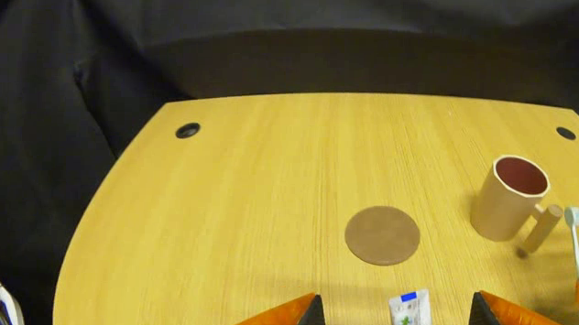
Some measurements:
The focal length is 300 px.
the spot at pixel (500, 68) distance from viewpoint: 510 millimeters.
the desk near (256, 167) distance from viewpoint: 464 millimeters.
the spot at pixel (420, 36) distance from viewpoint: 514 millimeters.
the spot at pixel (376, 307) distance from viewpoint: 253 millimeters.
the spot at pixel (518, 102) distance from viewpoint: 557 millimeters.
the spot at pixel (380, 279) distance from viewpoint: 278 millimeters.
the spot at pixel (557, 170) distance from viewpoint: 350 millimeters.
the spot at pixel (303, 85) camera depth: 660 millimeters.
